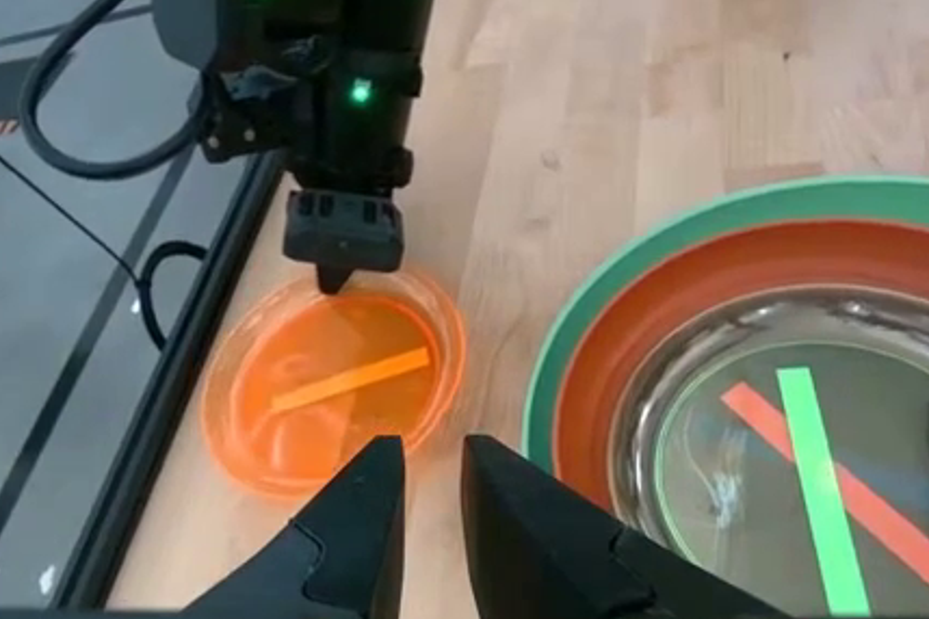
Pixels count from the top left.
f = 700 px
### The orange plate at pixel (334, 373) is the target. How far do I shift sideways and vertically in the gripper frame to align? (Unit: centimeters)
left 3.3, then down 9.3

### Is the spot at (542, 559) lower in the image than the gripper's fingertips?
yes

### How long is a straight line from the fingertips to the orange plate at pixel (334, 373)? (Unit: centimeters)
30.2

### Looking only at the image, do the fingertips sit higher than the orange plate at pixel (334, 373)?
no

